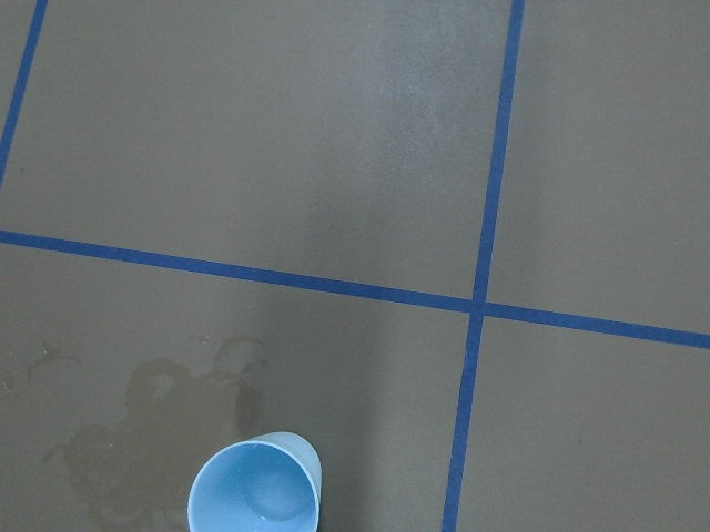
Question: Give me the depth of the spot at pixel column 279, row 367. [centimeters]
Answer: approximately 38.7 cm

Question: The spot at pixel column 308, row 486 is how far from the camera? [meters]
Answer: approximately 0.368 m

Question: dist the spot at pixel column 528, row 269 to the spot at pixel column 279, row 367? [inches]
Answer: approximately 7.9 in

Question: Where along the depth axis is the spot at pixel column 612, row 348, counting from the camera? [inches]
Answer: approximately 14.6 in

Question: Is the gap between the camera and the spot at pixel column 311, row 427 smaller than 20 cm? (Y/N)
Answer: N

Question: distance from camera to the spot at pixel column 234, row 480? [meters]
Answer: approximately 0.353 m

